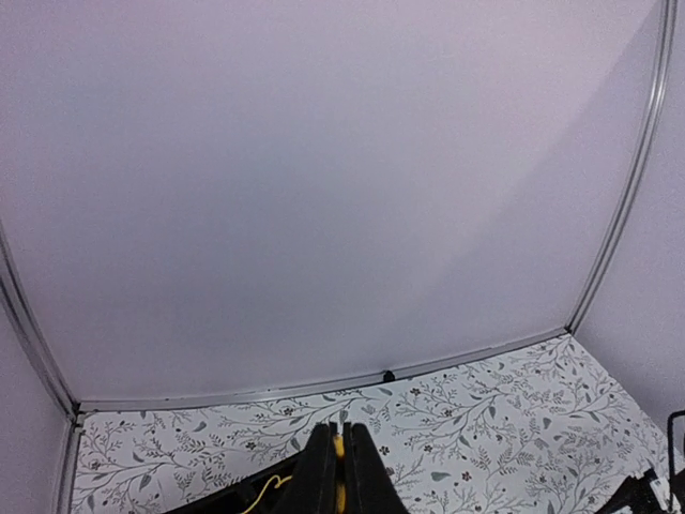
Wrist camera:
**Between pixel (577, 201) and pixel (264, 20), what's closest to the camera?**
pixel (264, 20)

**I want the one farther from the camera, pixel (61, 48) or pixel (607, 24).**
pixel (607, 24)

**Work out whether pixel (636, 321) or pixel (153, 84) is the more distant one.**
pixel (636, 321)

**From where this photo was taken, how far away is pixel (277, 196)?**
18.1 in

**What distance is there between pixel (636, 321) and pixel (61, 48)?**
45.9 in

